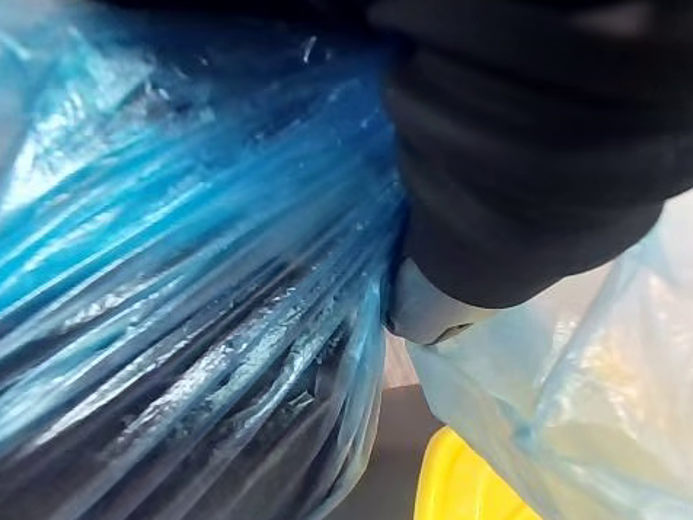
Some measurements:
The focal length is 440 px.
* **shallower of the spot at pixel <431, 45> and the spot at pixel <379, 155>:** spot at pixel <431, 45>
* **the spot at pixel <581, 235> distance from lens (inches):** 2.6
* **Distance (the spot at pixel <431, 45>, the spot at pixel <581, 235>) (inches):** 1.5
